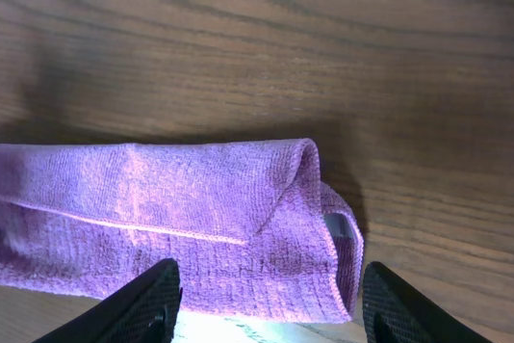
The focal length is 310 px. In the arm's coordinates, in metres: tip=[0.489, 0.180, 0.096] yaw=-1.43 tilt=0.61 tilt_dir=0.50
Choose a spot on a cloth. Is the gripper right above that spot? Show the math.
Cloth: pixel (104, 208)
Where the gripper would land: (304, 254)
Gap right in the picture ≈ -0.133 m
Gap up in the picture ≈ 0.026 m
Picture right, in the arm's axes = (cos(yaw), sin(yaw)) = (cos(-1.43), sin(-1.43)) = (0.140, -0.990)
Picture up, in the arm's axes = (-sin(yaw), cos(yaw)) = (0.990, 0.140)
Move = gap right × picture right + gap up × picture up = -0.133 × (0.140, -0.990) + 0.026 × (0.990, 0.140) = (0.007, 0.135) m
Goal = tip + move = (0.489, 0.180) + (0.007, 0.135) = (0.496, 0.315) m
Length of the move = √(0.007² + 0.135²) = 0.135 m
Lined up (within 0.02 m)? 0.135 ≥ 0.02, so no
